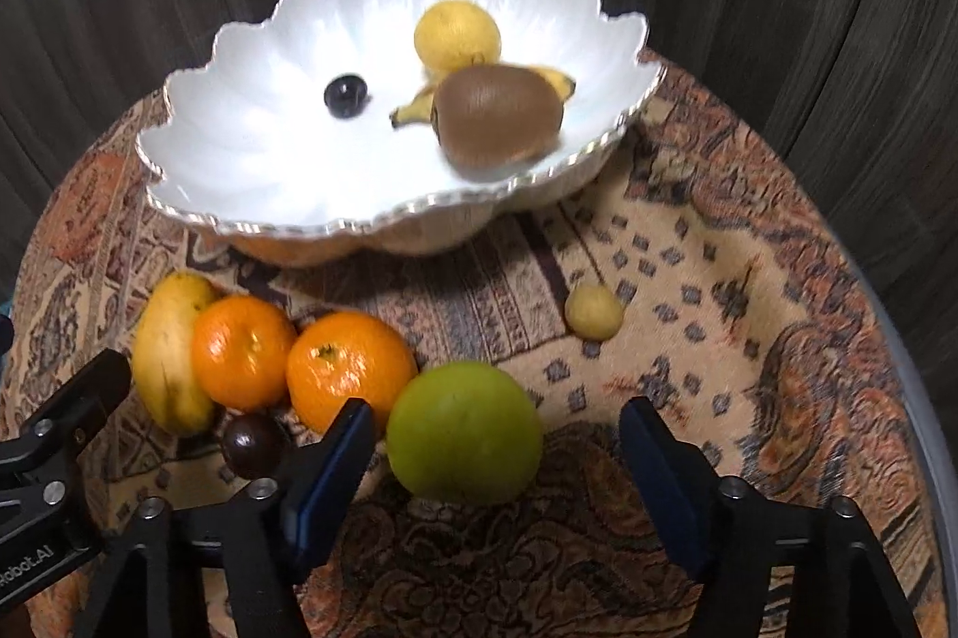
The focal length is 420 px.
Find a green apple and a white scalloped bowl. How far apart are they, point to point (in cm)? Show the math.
Green apple: at (465, 429), depth ≈ 11.0 cm
White scalloped bowl: at (249, 158), depth ≈ 21.6 cm
Difference in the image plane ≈ 18.5 cm
Depth difference = 21.6 - 11.0 = 10.6 cm
Total distance = √(difference in the image plane² + depth difference²) = √(18.5² + 10.6²) = 21.3 cm
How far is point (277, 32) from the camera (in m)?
0.238
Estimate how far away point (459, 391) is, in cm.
11.7
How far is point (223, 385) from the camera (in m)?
0.128
